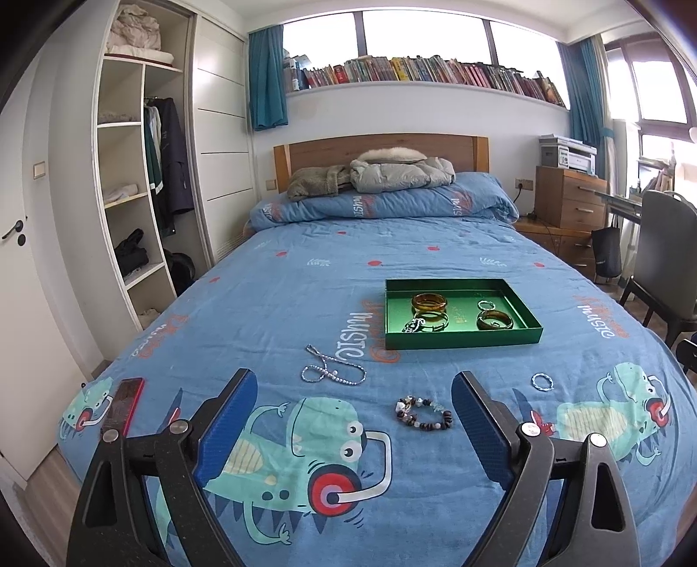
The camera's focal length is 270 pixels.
Say the depth of the spot at x=509, y=344. I need it in m.

0.419 meters

Give me the depth of the spot at x=402, y=450. I need it in m.

0.287 meters

Quick one: depth of the spot at x=497, y=495? I need it in m.

0.206 meters

The spot at x=208, y=377 or the spot at x=273, y=304: which one is farther away from the camera?

the spot at x=273, y=304

Quick one: depth of the spot at x=174, y=160? I need it in m.

1.047 meters

Distance of the spot at x=174, y=160 relative to the spot at x=208, y=377? I need it in m.

1.273 meters

What distance is the spot at x=373, y=342 from the camera at? I need it in m.

0.470 meters

Give the 3D distance separating the spot at x=509, y=344 and the spot at x=402, y=450. I need it in m.

0.275 meters

